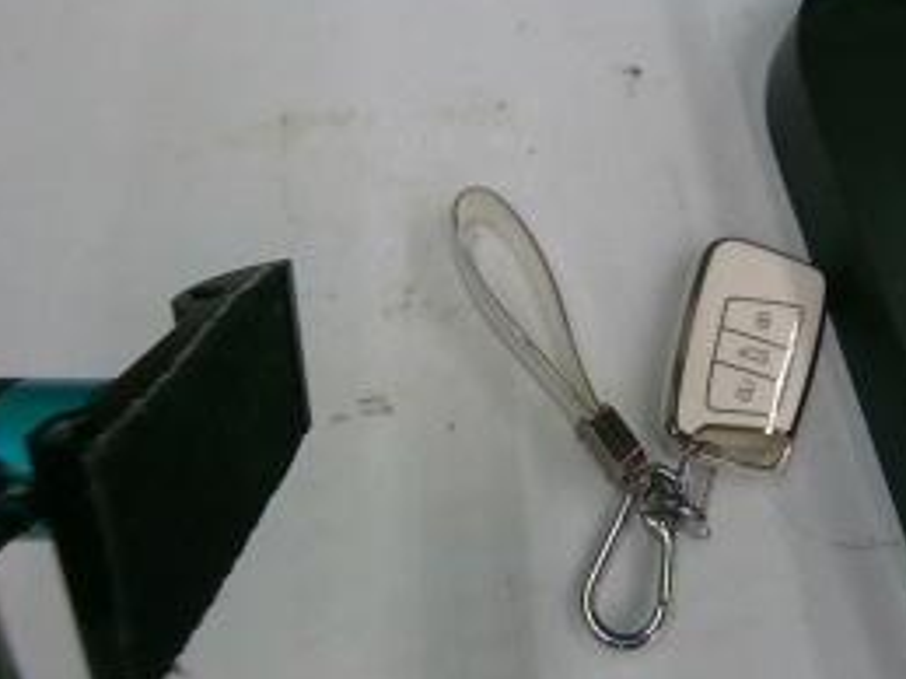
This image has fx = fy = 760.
<question>how wide would u say the fob at x=757, y=306 is</question>
<answer>roughly 3.7 cm</answer>
<question>From this vantage point, how far off is the fob at x=757, y=306?</question>
<answer>roughly 21.3 cm</answer>
